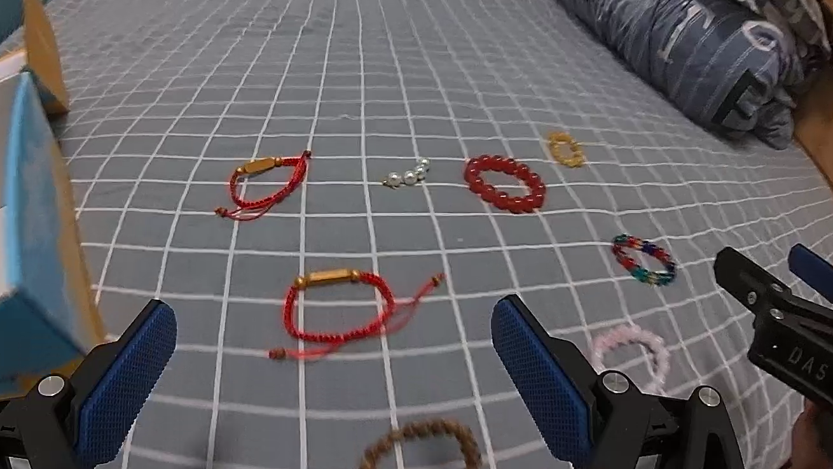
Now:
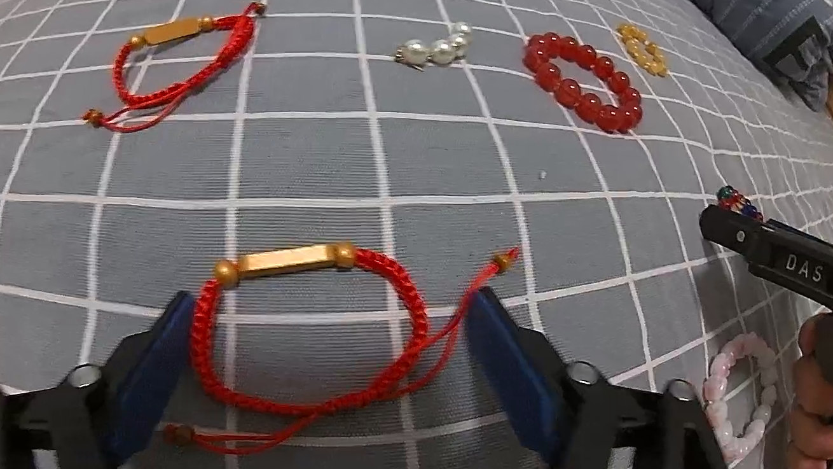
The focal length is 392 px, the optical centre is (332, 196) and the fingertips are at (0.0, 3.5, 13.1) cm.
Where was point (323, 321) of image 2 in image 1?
[345, 304]
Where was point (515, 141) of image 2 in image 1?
[446, 224]
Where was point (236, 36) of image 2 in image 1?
[298, 171]
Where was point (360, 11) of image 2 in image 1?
[365, 153]
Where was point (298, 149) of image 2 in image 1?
[332, 231]
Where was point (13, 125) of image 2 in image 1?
[162, 210]
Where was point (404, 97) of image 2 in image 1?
[386, 204]
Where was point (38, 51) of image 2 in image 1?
[164, 165]
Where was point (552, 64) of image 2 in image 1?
[479, 177]
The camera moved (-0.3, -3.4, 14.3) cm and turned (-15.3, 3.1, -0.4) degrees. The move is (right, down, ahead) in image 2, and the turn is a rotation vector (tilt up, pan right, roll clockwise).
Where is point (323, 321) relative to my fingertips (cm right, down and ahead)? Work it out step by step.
Match in image 1: (345, 304)
Lens distortion: small
Without the rotation = (345, 304) rotated by (15.3, -3.1, 0.4) degrees = (323, 197)
Disparity in y = 197 - 321 = -124 px
Pixels from centre = 197 - 196 = 1 px
Depth = (focal length * move down - pixels from centre * move ahead) / disparity = (392 * (-3.4) - 1 * 14.3) / (-124) = (-1332.8 - 14.3) / (-124) = -1347.1 / (-124) = 10.9 cm
Right of the camera: about -0.3 cm
Down from the camera: about 3.6 cm
Offset = (right, down, depth) - fingertips = (-0.3, 3.6, 10.9) - (0.0, 3.5, 13.1) = (-0.3, 0.1, -2.2) cm
Between the fingers? yes
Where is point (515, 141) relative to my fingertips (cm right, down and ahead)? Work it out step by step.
Match in image 1: (446, 224)
Lens distortion: too large to triangulate
Depth: about 14.8 cm
Right of the camera: about 7.5 cm
Down from the camera: about -2.3 cm
Offset = (right, down, depth) - fingertips = (7.5, -2.3, 14.8) - (0.0, 3.5, 13.1) = (7.5, -5.8, 1.7) cm
Between the fingers? no
